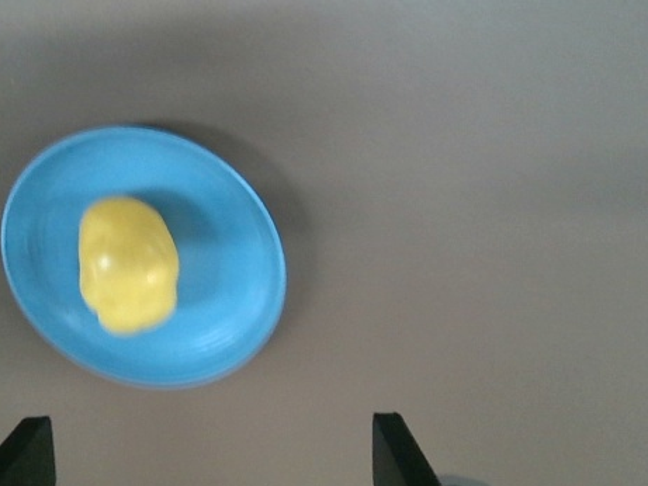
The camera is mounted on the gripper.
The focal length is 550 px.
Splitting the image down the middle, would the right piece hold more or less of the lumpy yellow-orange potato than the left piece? less
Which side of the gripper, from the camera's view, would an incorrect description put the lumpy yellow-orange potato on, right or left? right
